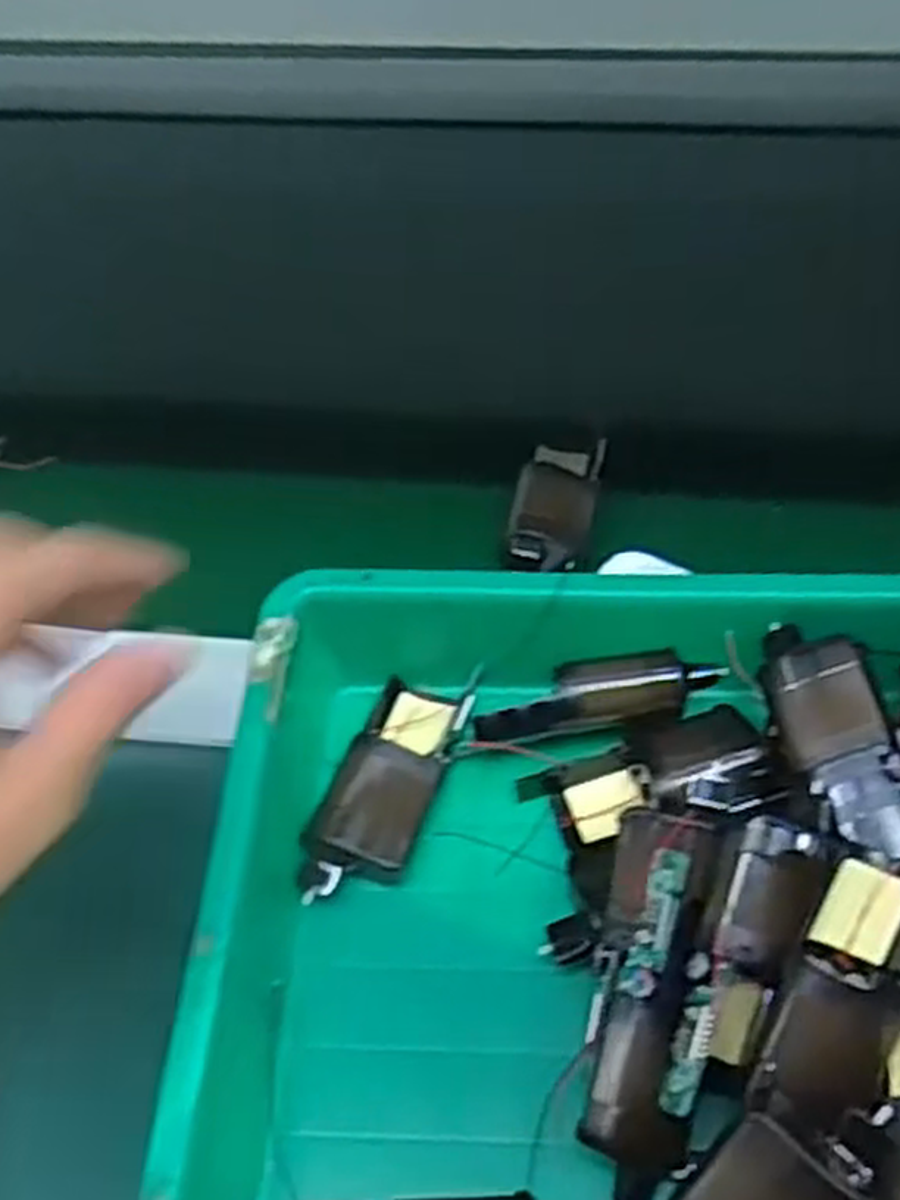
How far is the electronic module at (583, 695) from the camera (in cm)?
41.1
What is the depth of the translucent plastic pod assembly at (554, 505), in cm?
50.7
